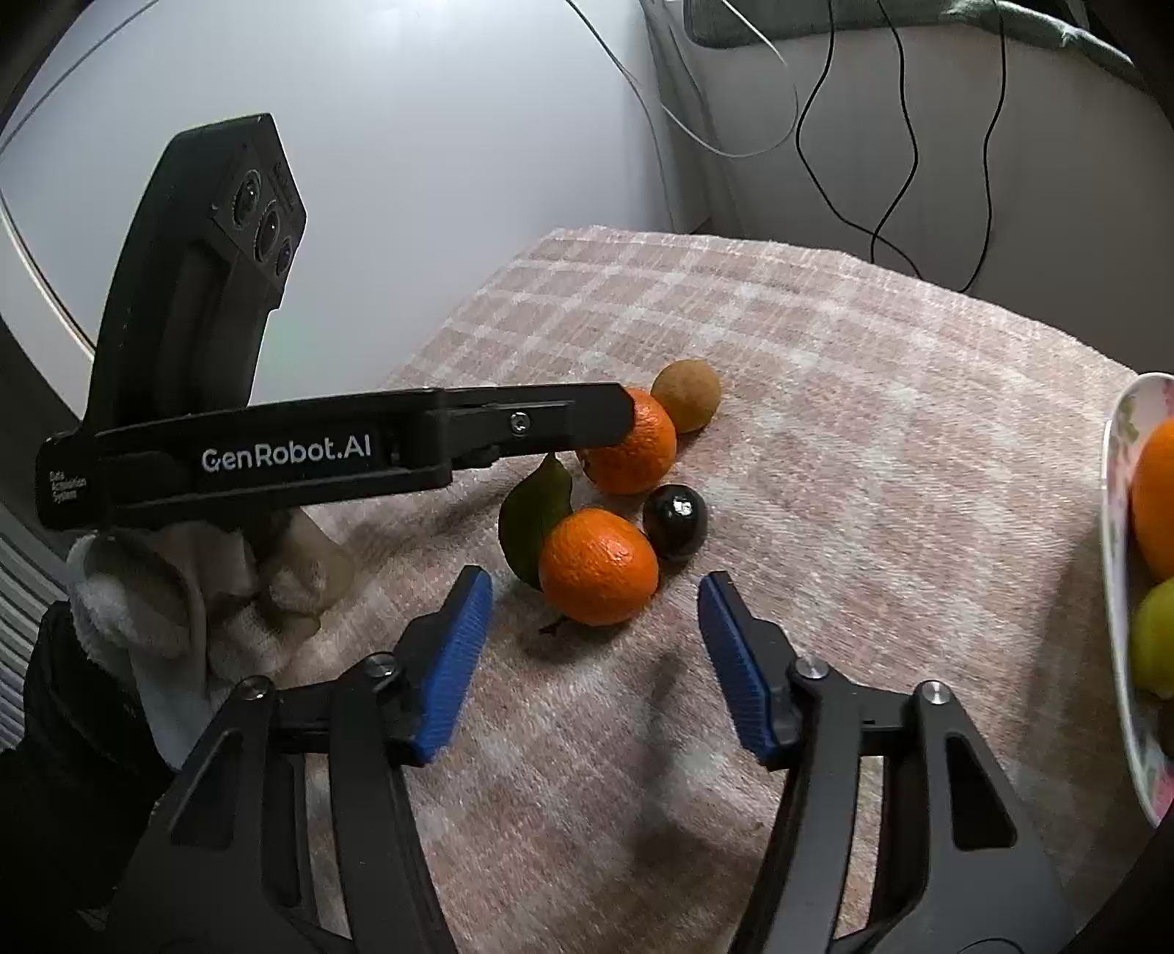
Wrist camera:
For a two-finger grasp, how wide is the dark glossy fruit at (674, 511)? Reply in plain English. 0.8 in, roughly.
